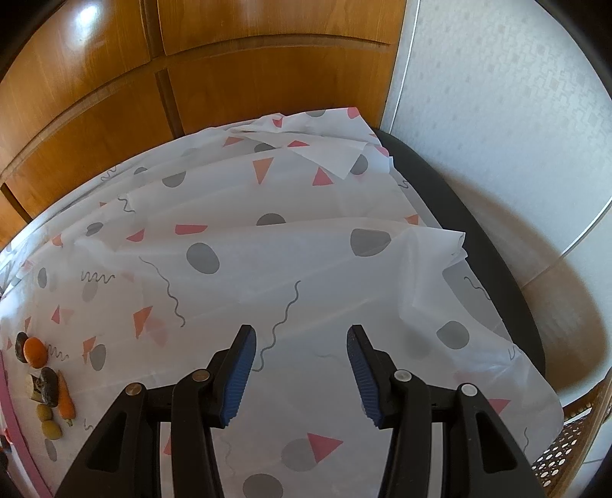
**Question:** What distance is the spot at pixel [476, 255] from the camera at in m?
**Answer:** 0.234

**Question:** distance camera the spot at pixel [149, 268]
Measure in m.
**Answer:** 0.198

**Question:** What is the distance between the camera and the spot at pixel [392, 210] in m?
**Answer:** 0.255

**Question:** Along the viewing direction, how far away is the spot at pixel [326, 279] in m?
**Answer:** 0.185

**Question:** Which is the more faraway one, the spot at pixel [195, 275] or the spot at pixel [208, 207]?
**Answer:** spot at pixel [208, 207]

